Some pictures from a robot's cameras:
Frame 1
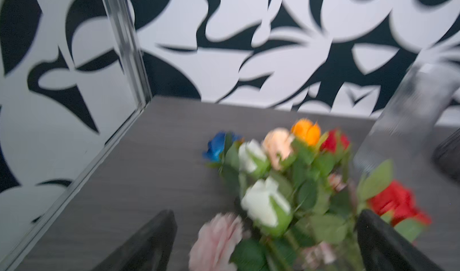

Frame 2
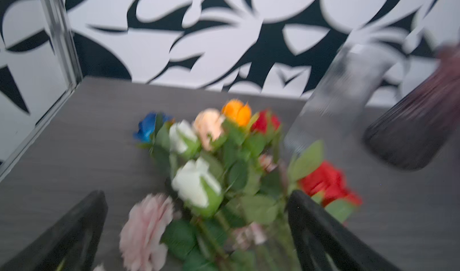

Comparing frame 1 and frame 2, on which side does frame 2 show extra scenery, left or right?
right
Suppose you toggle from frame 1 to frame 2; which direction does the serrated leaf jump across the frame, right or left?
left
